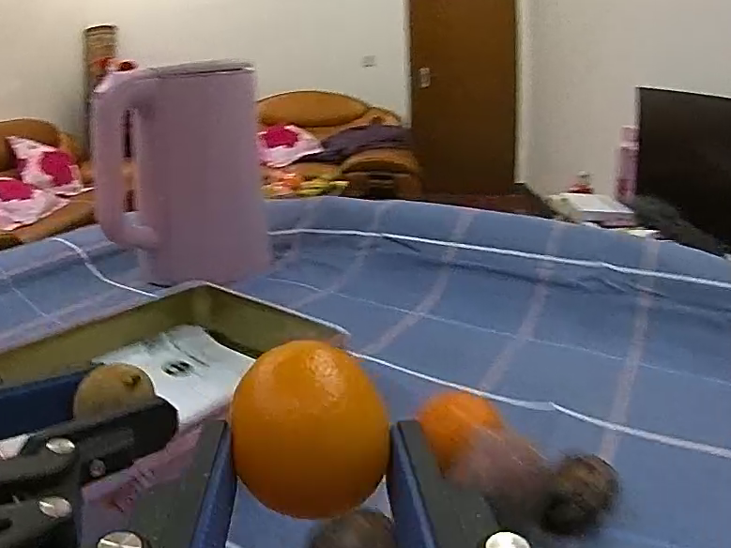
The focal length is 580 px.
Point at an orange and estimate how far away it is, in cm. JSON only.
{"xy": [308, 418], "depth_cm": 10.9}
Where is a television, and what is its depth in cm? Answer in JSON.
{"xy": [699, 143], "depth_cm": 147.0}
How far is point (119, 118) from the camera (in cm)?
46.9
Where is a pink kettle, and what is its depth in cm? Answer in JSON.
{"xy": [198, 223], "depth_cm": 53.8}
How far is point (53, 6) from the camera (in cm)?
374.6
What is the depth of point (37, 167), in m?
2.92
